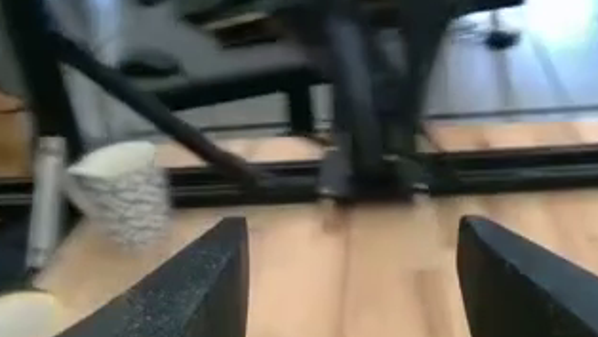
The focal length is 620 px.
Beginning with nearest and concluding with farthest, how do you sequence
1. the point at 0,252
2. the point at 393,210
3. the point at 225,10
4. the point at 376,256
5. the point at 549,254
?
the point at 549,254 → the point at 225,10 → the point at 376,256 → the point at 393,210 → the point at 0,252

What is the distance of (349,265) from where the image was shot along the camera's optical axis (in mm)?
624

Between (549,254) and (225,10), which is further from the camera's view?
(225,10)

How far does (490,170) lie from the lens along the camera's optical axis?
2.374 feet

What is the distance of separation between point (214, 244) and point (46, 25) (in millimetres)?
647

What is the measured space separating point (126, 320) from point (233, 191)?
68.1 cm

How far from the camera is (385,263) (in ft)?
2.036

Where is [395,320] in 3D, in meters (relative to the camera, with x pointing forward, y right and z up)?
(0.550, 0.084, -0.133)

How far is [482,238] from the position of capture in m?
0.096

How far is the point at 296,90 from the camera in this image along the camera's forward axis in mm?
1016

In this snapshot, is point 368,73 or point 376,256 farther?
point 376,256

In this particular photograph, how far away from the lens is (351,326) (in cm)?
54.9

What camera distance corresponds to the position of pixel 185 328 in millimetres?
67

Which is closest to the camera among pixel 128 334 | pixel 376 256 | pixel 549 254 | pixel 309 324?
pixel 128 334

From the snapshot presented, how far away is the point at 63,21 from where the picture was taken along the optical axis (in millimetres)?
671

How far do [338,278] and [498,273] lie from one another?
526 mm

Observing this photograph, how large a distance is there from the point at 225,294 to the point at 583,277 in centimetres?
4.8

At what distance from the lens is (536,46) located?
11.892 ft

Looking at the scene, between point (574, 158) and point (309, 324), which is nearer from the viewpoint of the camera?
point (309, 324)

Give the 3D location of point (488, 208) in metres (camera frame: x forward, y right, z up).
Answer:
(0.684, 0.209, -0.044)

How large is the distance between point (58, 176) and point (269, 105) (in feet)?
1.377

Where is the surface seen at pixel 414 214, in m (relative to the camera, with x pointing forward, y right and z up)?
(0.689, 0.128, -0.050)

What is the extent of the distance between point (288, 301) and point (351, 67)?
359 millimetres
